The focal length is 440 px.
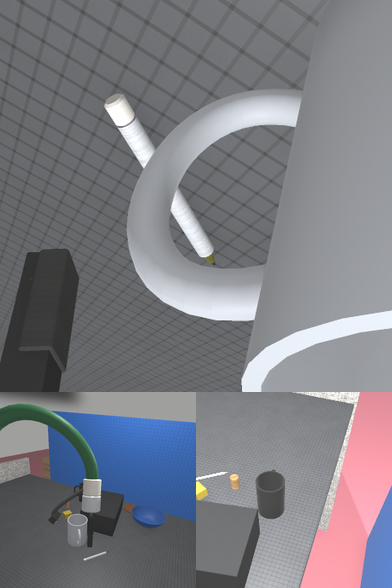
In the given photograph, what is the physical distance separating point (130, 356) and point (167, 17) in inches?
12.32

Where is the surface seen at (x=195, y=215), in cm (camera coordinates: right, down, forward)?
(0.0, 0.9, 21.2)

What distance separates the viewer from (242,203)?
196 mm

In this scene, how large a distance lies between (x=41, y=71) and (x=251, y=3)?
8.8cm

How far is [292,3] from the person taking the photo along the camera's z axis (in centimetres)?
12.8

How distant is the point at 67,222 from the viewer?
25.0 centimetres

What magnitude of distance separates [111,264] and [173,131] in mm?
169

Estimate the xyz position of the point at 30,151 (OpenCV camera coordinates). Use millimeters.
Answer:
(-80, -22, 211)

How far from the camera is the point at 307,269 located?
0.057 metres

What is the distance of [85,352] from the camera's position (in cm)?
41.0

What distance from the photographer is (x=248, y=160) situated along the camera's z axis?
17.7 centimetres

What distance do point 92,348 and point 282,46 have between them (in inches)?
13.31

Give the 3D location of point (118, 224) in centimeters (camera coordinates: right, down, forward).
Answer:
(-4.1, 1.5, 23.6)

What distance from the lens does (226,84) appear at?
6.06 inches

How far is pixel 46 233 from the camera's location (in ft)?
0.872

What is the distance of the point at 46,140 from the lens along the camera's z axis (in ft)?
0.664
